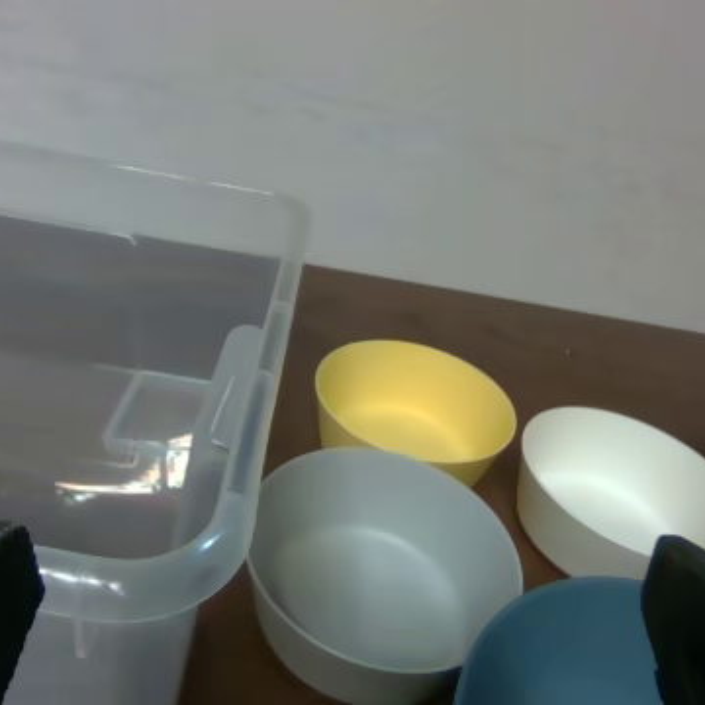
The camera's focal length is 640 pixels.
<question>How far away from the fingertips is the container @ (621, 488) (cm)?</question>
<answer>34.2 cm</answer>
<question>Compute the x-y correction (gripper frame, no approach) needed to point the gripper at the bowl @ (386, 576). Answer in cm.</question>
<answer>Right: 2.6 cm, down: 15.3 cm</answer>
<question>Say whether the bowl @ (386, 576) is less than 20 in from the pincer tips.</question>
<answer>Yep</answer>
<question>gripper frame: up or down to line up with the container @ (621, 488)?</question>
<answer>Down</answer>
